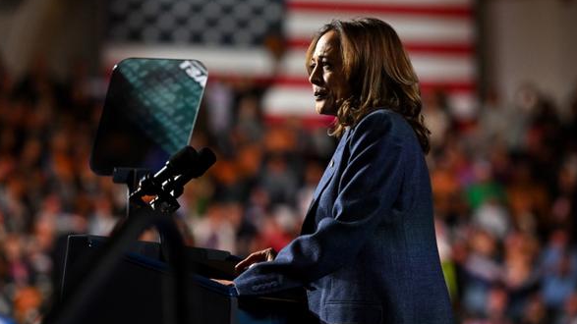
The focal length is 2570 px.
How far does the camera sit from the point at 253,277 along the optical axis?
5697 mm

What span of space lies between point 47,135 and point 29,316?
681cm

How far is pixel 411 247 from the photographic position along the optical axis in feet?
18.8

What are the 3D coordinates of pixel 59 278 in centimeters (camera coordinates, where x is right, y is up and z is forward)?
(-52, -26, 583)

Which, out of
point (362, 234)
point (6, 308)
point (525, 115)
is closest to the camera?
point (362, 234)

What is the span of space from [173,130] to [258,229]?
48.6 feet

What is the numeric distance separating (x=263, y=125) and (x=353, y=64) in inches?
928

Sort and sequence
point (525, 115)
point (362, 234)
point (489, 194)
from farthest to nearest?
1. point (525, 115)
2. point (489, 194)
3. point (362, 234)

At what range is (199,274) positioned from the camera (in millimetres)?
6045

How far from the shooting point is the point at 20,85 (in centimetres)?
2680

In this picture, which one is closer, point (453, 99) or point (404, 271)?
point (404, 271)

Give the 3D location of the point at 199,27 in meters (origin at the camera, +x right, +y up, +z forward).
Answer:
(-1.21, 1.81, 34.65)

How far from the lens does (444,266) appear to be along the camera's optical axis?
20.6 m

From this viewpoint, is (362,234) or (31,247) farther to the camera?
(31,247)

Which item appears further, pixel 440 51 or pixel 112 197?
pixel 440 51

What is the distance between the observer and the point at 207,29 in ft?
114

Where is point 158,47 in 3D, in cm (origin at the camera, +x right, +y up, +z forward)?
(-175, 154, 3453)

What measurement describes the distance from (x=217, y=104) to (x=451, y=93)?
5624 millimetres

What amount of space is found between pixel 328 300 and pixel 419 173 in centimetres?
37

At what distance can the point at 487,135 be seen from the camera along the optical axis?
29793 millimetres

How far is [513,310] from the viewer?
21.7m

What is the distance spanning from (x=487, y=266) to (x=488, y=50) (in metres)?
16.9

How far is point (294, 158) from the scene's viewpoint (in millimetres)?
25500
